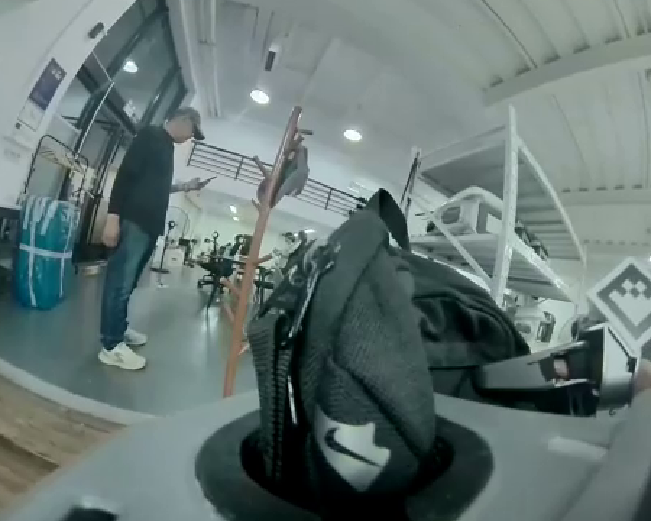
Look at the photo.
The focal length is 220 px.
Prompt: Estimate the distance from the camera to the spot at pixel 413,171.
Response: 45.0 inches

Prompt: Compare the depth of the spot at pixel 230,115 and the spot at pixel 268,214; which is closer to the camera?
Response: the spot at pixel 268,214

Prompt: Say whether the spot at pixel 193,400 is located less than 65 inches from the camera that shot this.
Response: yes

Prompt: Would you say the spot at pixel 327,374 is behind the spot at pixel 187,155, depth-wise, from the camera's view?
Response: no

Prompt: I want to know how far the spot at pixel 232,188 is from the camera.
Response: 226.1 inches

